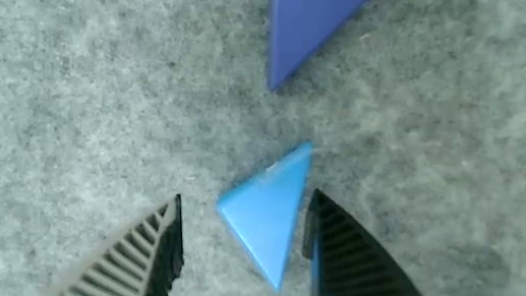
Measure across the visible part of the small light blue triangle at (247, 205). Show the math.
Real size ≈ 2.4 cm
Edges: (220, 199), (295, 217)
Size in pixels = √((295 − 220)² + (217 − 199)²) = 77 px
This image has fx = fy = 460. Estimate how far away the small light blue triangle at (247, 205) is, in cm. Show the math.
Depth = focal length × real size / size in pixels = 460 × 2.4 / 77 = 14.3 cm
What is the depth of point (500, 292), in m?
0.154
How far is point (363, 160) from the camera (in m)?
0.144
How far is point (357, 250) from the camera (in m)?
0.108
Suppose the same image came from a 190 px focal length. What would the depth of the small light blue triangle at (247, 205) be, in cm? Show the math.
Depth = focal length × real size / size in pixels = 190 × 2.4 / 77 = 5.9 cm
